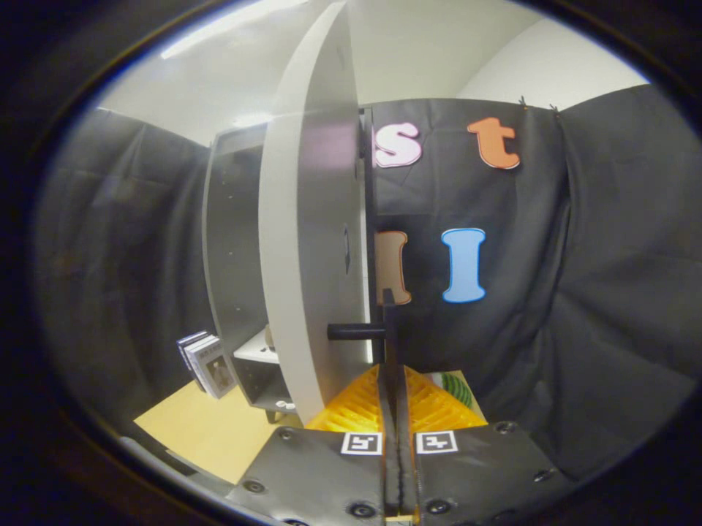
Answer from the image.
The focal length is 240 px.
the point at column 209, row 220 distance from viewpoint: 46.6 centimeters
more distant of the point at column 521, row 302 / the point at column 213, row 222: The point at column 521, row 302
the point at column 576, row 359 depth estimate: 49.8 centimeters
